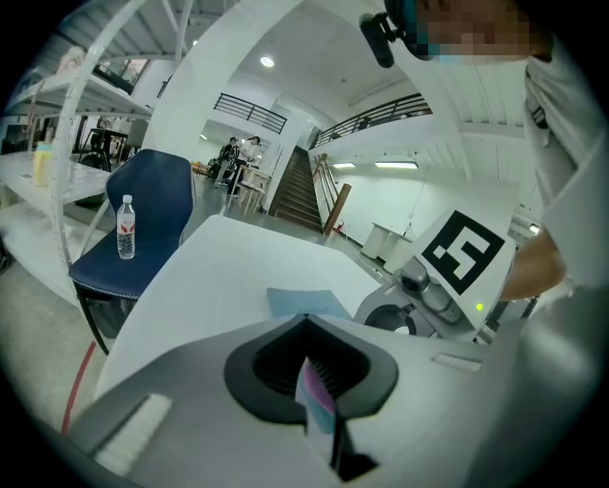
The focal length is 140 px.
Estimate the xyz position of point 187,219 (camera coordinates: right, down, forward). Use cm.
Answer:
(-53.5, -10.6, 54.9)

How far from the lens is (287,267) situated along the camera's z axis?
357 millimetres

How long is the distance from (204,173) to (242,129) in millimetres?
2244

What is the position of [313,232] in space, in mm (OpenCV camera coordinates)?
(191, -236, 3146)

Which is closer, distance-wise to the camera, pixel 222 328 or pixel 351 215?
pixel 222 328

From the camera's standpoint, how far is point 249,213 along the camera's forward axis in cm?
247.9

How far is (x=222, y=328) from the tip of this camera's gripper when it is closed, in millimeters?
117

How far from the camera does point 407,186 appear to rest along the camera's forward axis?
2.884m

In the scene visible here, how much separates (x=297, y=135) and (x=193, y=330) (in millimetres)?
3391

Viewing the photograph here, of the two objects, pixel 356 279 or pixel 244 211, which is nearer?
pixel 356 279

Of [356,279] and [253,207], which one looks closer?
[356,279]

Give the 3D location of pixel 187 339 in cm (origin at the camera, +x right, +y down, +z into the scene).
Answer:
(-11.9, 9.9, 10.5)

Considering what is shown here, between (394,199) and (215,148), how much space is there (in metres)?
6.249

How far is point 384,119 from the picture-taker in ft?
8.262

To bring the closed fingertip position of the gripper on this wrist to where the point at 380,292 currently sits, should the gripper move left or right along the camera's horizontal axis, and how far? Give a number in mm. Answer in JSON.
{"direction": "right", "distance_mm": 83}

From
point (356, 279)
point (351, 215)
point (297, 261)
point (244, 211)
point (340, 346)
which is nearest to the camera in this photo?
point (340, 346)

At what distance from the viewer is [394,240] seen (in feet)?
9.432

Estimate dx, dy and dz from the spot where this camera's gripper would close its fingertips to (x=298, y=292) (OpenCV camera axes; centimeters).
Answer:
(-2.1, 4.1, 15.7)

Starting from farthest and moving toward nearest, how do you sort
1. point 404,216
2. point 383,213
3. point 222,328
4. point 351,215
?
point 351,215
point 383,213
point 404,216
point 222,328

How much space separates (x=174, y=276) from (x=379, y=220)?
387.3 centimetres

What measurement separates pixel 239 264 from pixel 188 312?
14.8 centimetres

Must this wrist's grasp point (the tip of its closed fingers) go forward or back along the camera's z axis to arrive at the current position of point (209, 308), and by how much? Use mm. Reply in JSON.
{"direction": "forward", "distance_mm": 45}

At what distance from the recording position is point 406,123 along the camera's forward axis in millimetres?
1925

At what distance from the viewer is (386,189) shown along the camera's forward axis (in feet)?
10.915

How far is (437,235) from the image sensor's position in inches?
4.05

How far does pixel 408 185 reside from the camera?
9.395 feet

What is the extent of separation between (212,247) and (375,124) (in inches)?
183.19
